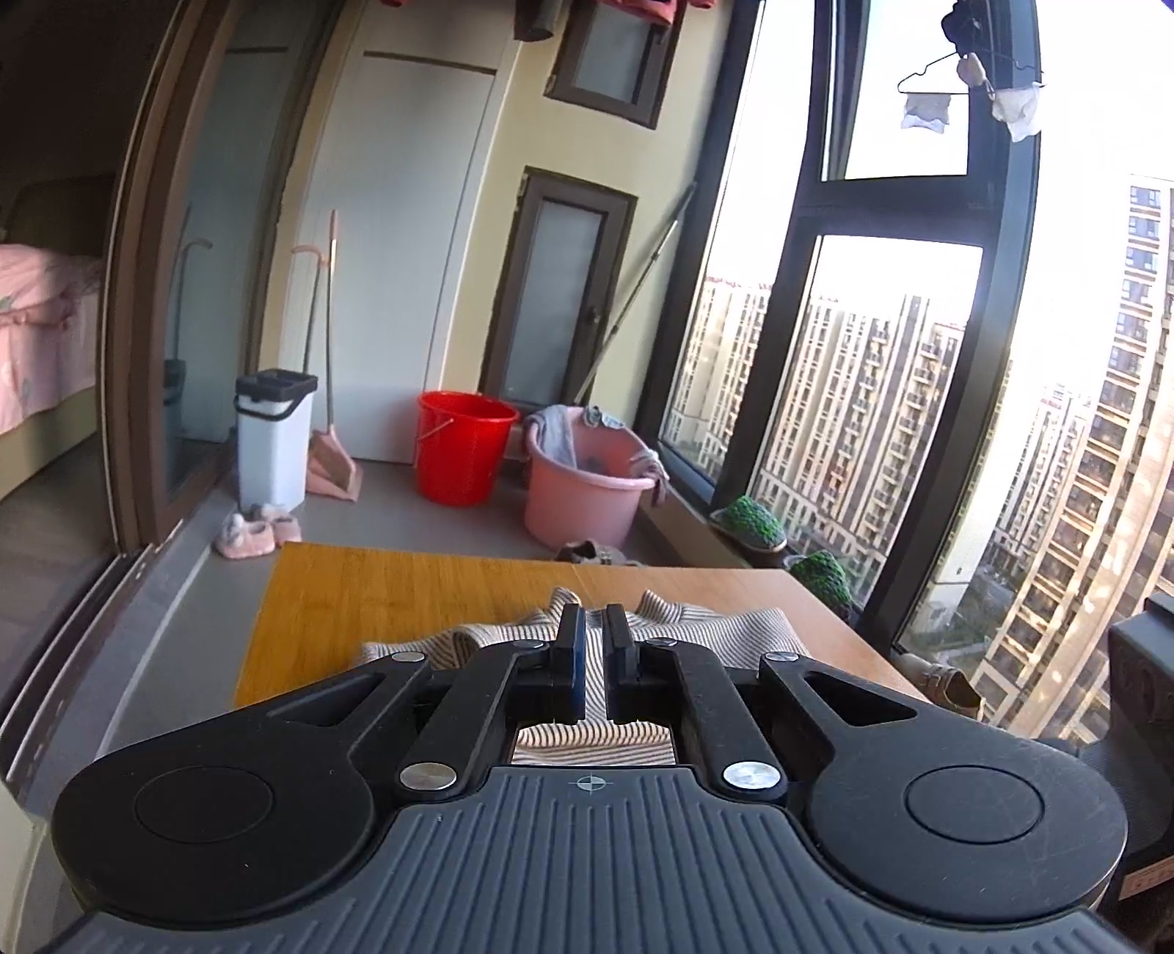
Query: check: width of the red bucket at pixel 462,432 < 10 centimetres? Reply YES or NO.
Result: NO
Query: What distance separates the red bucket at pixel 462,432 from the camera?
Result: about 168 centimetres
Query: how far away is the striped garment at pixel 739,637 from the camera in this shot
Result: about 40 centimetres
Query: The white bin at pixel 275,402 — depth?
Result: about 125 centimetres
